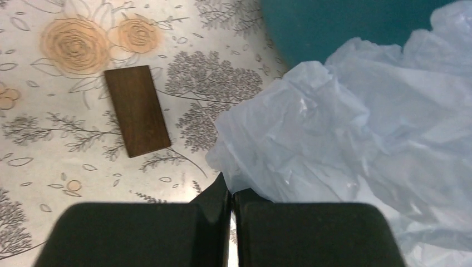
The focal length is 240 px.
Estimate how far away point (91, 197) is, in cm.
15.9
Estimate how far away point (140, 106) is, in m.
0.163
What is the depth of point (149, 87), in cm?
16.7
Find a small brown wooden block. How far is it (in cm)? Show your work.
Position in the image: (130, 83)
Opposite edges: (125, 68), (149, 152)
Span in pixels = √((149 − 125)² + (152 − 68)²) = 87 px
Physical span ≈ 5.9 cm
Depth = focal length × physical span ÷ span in pixels = 240 × 5.9 ÷ 87 = 16.3 cm
